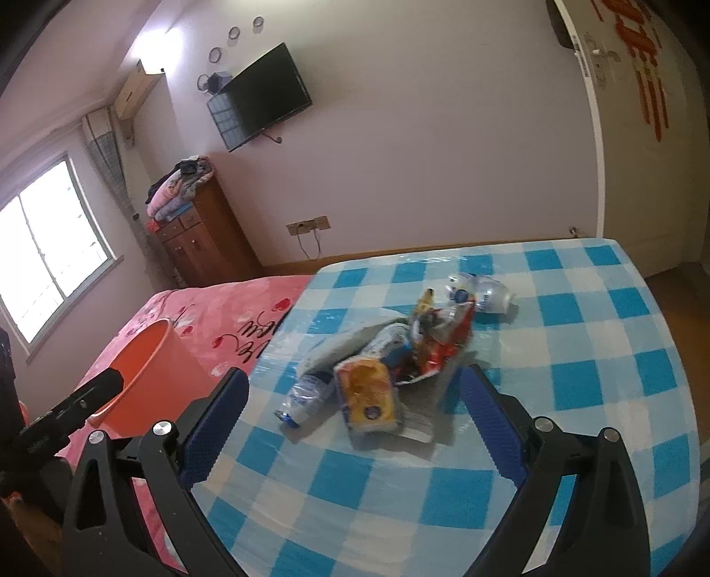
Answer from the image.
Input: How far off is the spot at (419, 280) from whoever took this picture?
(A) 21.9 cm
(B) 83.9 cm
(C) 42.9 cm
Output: (C) 42.9 cm
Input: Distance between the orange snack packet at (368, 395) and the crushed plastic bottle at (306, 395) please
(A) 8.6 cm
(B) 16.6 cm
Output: (A) 8.6 cm
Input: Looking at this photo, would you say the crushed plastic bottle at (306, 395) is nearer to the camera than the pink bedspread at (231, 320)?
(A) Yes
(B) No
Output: (A) Yes
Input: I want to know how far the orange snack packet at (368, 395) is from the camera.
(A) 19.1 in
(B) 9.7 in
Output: (B) 9.7 in
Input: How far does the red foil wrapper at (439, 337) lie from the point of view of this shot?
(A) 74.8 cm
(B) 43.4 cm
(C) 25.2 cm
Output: (C) 25.2 cm
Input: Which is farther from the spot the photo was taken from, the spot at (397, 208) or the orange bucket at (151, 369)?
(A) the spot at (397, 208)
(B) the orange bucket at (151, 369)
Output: (A) the spot at (397, 208)
